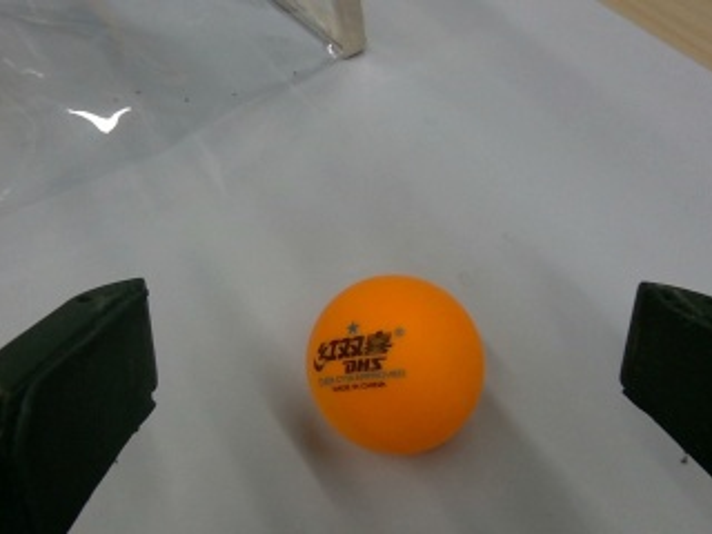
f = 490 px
the orange ball - width ... 3.7 centimetres.
depth to the white table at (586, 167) ... 16.4 centimetres.
